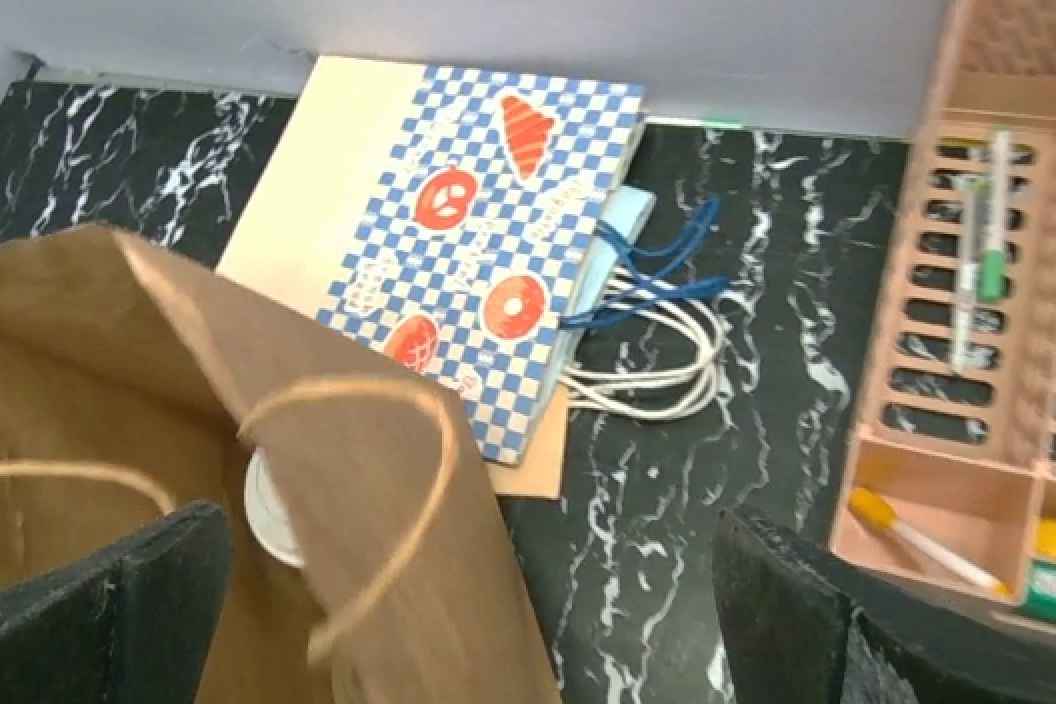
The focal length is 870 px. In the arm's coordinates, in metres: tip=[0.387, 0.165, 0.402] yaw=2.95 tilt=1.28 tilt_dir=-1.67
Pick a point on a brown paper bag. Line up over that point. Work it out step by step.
Brown paper bag: pixel (87, 359)
Spot straight below the gripper: (681, 698)
Error right in the picture ≈ -0.224 m
Error up in the picture ≈ 0.131 m
Picture right, in the arm's axes = (cos(yaw), sin(yaw)) = (cos(2.95), sin(2.95)) = (-0.982, 0.190)
Picture up, in the arm's axes = (-sin(yaw), cos(yaw)) = (-0.190, -0.982)
Move = error right × picture right + error up × picture up = -0.224 × (-0.982, 0.190) + 0.131 × (-0.190, -0.982) = (0.195, -0.171) m
Goal = tip + move = (0.387, 0.165) + (0.195, -0.171) = (0.582, -0.006) m
Distance to move = √(0.195² + (-0.171)²) = 0.259 m
Already lined up (within 0.02 m)? 0.259 ≥ 0.02, so no
